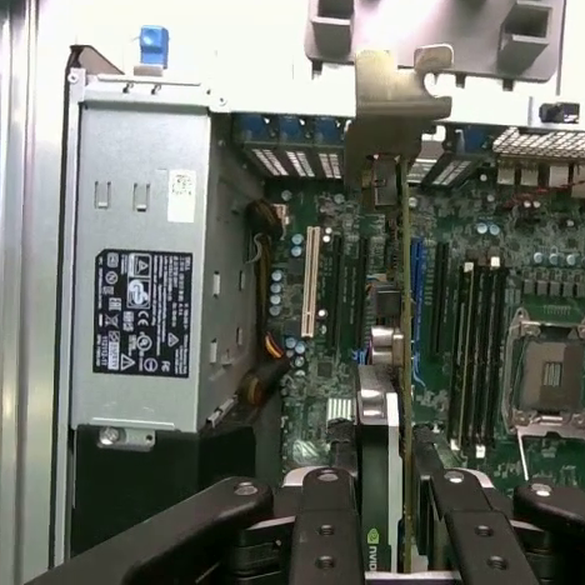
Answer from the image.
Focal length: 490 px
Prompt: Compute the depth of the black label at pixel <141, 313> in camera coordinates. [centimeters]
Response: Depth: 25.1 cm.

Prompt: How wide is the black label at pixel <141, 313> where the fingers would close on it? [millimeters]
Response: Around 49 mm, I'd say.

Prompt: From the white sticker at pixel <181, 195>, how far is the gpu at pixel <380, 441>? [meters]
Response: Roughly 0.175 m.

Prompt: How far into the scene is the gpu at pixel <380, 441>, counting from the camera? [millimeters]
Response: It's about 130 mm away.

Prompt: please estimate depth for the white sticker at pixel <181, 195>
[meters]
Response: It's 0.249 m away.

